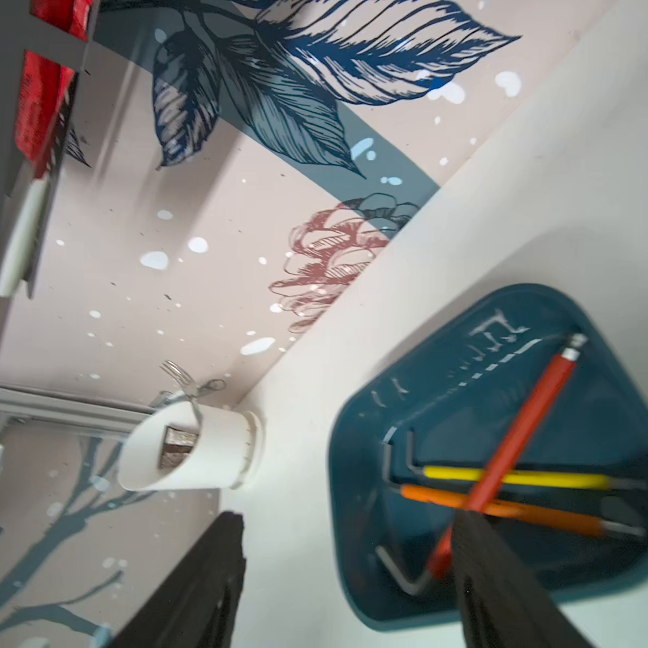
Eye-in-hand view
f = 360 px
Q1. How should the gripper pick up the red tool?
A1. Close the fingers across its straight red shaft, taking care not to catch the tools lying beneath it.

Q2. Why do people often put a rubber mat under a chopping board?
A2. It stops the board from sliding around while they cut.

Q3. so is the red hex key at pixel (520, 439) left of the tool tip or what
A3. no

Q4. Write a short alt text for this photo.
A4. Gripper above a tray of colourful bent-ended tools

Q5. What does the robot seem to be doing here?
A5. Reaching for a tool in a tray

